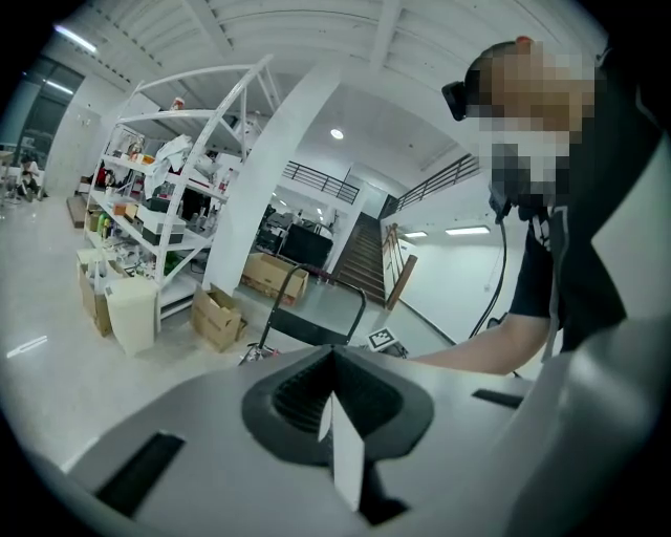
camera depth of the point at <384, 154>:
5.646 m
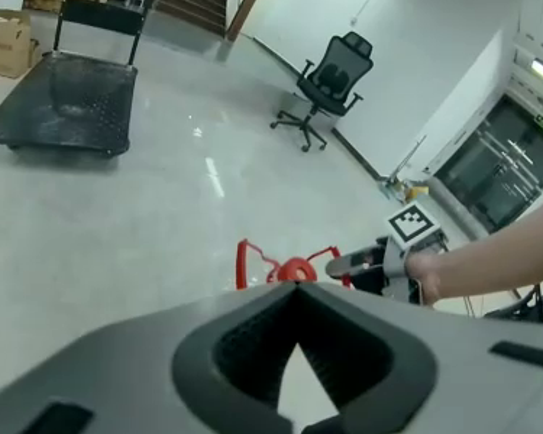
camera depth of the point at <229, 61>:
1.876 m
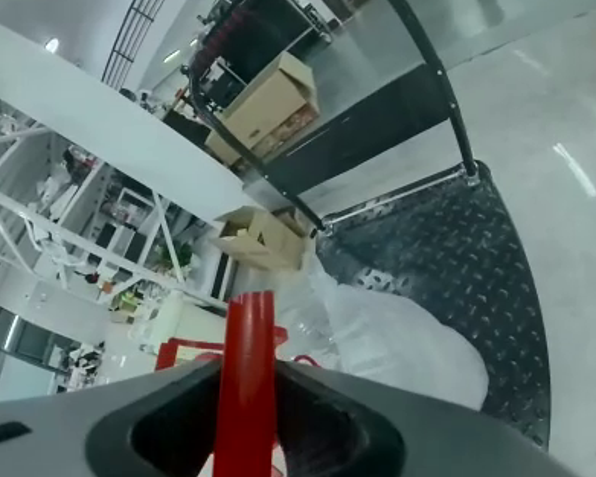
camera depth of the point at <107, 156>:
0.843 m
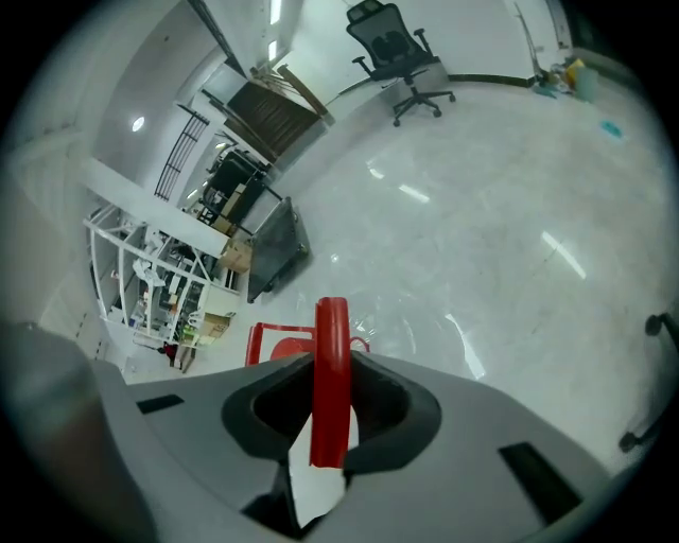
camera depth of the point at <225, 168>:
2.229 m
